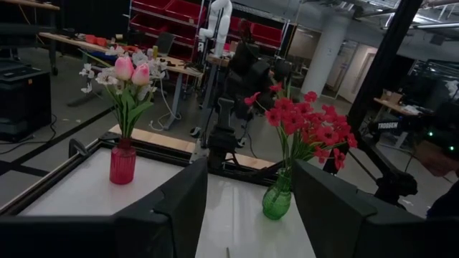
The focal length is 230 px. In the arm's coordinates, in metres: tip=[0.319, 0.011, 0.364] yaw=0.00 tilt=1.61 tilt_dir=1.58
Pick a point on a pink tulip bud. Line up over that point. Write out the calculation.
Pink tulip bud: pixel (123, 64)
Where the gripper would land: below the image
Offset right in the image ≈ -0.220 m
Offset up in the image ≈ 0.362 m
Image right, in the arm's axes = (cos(yaw), sin(yaw)) = (cos(0.00), sin(0.00)) = (1.000, 0.000)
Image up, in the arm's axes = (-sin(yaw), cos(yaw)) = (0.000, 1.000)
Move = offset right · image right + offset up · image up = -0.220 · (1.000, 0.000) + 0.362 · (0.000, 1.000) = (-0.220, 0.362) m
Goal = tip + move = (0.319, 0.011) + (-0.220, 0.362) = (0.099, 0.373) m
Length of the move = √((-0.220)² + 0.362²) = 0.424 m
Already lined up (within 0.02 m)? 0.424 ≥ 0.02, so no
